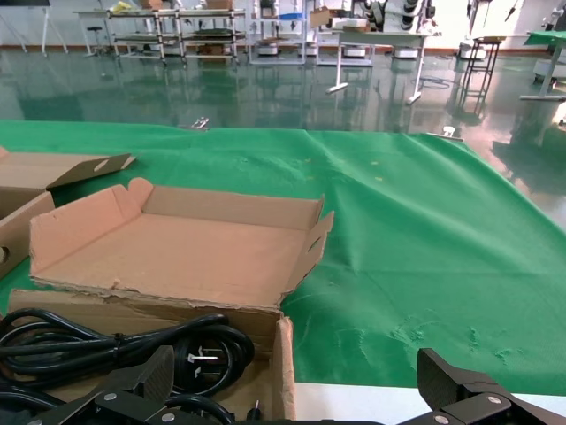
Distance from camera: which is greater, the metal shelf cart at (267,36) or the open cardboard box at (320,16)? The metal shelf cart
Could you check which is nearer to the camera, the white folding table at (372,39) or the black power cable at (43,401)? The black power cable
